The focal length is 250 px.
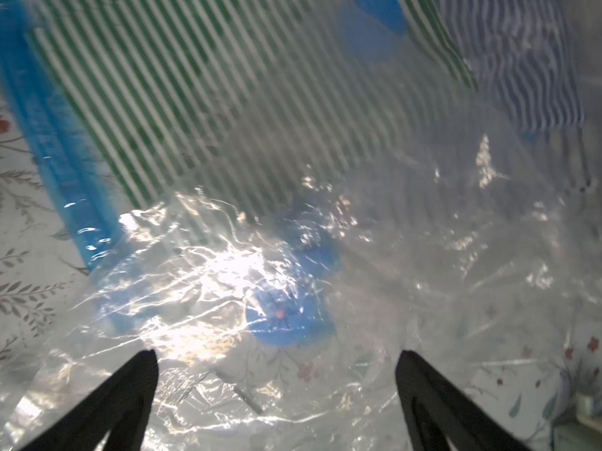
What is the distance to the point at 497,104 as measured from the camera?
0.775ft

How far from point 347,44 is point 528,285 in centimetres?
29.0

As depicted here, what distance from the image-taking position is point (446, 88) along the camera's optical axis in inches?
8.77

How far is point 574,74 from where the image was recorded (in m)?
0.257

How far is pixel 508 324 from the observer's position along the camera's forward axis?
0.912 feet

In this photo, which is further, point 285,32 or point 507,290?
point 507,290

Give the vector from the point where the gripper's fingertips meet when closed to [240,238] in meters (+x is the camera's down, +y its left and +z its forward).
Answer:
(-0.040, 0.042, 0.106)

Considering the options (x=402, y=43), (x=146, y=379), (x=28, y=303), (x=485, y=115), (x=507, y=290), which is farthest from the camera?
(x=507, y=290)

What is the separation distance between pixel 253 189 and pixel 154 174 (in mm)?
76

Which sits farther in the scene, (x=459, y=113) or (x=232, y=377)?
(x=459, y=113)

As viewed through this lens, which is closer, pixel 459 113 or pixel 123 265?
pixel 123 265

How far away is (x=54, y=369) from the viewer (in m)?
0.166

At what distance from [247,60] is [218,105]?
41 millimetres

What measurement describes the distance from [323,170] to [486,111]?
0.509 ft

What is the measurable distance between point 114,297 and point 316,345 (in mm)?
164

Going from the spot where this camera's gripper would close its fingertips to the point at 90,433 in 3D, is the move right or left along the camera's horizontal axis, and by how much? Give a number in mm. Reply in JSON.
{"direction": "left", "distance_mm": 43}

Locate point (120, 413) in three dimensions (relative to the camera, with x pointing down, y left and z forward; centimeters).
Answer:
(4.8, 5.0, 6.6)

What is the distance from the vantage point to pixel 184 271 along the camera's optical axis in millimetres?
190

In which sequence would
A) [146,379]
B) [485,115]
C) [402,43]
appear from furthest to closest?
[485,115]
[402,43]
[146,379]

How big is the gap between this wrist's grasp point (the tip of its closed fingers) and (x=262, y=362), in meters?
0.127

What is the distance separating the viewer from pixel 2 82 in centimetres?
15.7

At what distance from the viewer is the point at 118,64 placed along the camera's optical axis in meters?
0.176

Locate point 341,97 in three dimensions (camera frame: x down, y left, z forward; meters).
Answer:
(-0.094, -0.031, 0.201)

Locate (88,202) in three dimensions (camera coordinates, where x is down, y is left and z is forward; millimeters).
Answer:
(-15, 155, 172)

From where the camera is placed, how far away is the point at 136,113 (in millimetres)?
180

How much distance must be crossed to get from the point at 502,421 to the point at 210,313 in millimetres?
310

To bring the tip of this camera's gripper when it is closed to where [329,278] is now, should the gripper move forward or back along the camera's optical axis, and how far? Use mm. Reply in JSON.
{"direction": "forward", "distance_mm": 126}
